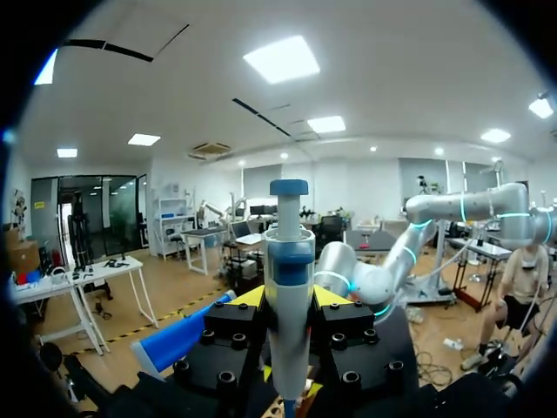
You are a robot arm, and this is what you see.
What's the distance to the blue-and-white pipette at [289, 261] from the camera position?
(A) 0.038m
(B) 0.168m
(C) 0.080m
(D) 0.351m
C
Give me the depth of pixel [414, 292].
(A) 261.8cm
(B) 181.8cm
B
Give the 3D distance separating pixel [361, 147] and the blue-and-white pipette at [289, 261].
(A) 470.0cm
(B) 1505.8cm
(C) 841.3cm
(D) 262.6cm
A
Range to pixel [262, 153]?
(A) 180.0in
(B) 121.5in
A
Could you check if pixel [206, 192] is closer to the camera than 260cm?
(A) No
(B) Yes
A
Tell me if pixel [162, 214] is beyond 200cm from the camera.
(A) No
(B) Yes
B
